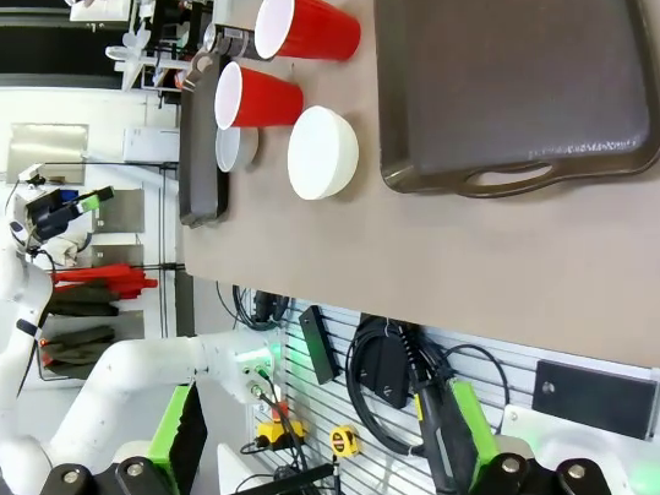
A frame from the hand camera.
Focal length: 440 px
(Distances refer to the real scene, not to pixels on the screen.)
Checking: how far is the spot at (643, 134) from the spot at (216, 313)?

About 359.5 centimeters.

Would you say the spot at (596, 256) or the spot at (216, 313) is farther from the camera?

The spot at (216, 313).

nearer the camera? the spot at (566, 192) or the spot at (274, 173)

The spot at (566, 192).

